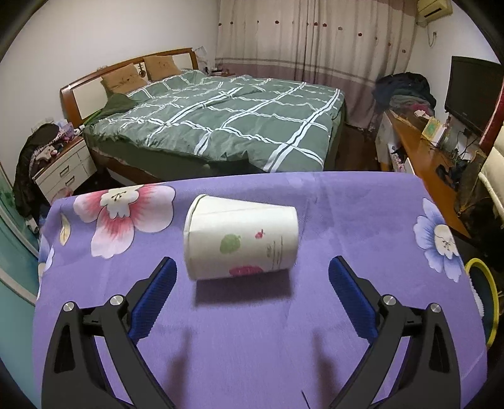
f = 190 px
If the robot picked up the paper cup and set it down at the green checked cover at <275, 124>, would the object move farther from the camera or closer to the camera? farther
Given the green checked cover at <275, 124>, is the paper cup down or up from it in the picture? down
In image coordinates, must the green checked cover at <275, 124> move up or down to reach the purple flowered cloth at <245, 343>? down
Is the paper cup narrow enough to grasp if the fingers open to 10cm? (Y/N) Y
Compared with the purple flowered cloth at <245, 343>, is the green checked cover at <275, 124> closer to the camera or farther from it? farther
